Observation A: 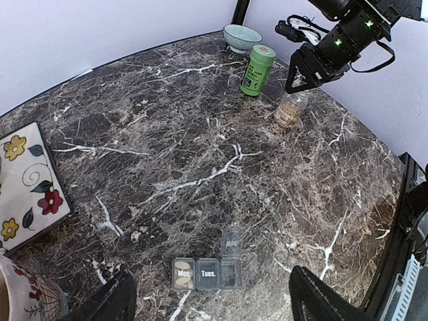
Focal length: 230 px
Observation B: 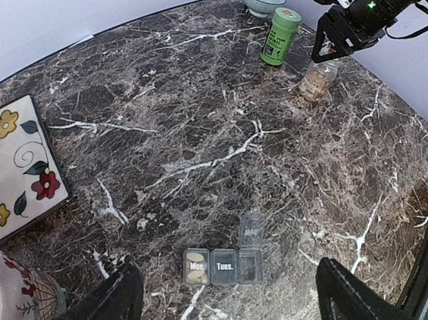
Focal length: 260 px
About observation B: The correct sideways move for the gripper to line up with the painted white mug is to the left.
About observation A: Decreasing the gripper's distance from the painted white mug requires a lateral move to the left.
